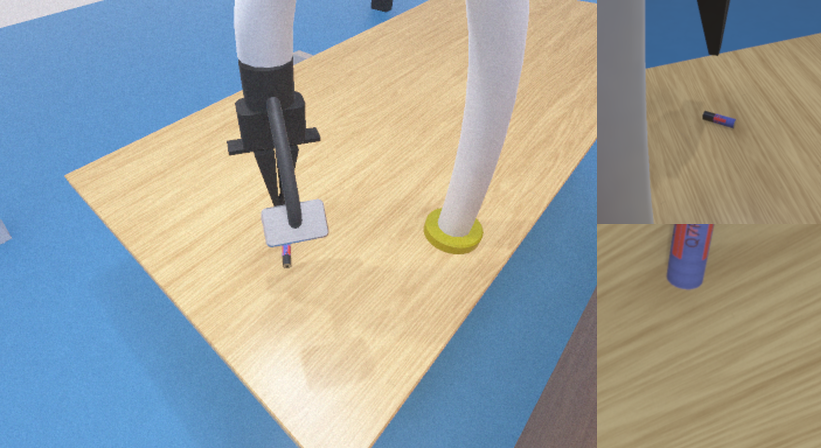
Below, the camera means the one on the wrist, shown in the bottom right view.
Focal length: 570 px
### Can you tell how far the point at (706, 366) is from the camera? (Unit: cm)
It's 26.2 centimeters away.

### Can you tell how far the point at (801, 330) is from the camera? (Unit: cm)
It's 24.9 centimeters away.

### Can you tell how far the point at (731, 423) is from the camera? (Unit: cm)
It's 28.9 centimeters away.

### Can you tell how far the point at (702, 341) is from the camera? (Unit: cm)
It's 25.2 centimeters away.

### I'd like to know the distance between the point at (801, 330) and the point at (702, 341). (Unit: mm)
Best guess: 44 millimeters.

